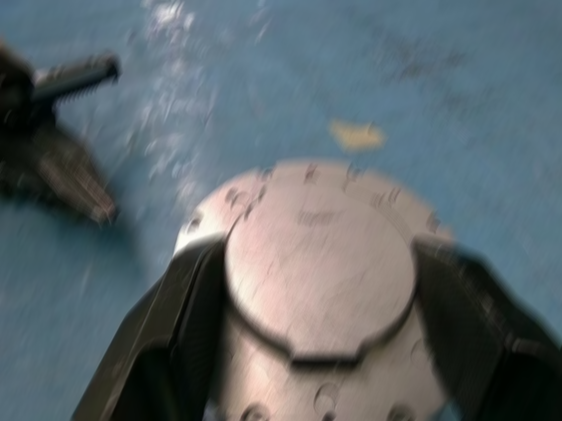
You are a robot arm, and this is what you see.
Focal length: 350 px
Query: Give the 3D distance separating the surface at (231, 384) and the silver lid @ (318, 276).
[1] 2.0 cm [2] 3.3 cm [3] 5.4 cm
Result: 2
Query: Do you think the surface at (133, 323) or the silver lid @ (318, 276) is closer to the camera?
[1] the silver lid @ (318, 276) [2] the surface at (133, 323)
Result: 2
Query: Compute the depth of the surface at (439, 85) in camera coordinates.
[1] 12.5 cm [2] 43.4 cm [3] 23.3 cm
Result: 3
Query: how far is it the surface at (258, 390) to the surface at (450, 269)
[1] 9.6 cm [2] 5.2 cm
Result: 2
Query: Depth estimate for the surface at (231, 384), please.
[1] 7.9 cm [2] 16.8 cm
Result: 1
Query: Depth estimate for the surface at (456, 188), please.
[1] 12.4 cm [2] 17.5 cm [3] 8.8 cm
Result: 2
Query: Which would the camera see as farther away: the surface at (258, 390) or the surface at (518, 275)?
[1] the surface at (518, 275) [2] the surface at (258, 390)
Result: 1
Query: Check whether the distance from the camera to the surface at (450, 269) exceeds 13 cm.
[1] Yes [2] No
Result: 2
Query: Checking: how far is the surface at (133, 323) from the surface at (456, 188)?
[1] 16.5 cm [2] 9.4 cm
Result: 1
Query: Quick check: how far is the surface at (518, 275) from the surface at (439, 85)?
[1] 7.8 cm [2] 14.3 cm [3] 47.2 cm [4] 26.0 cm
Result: 2
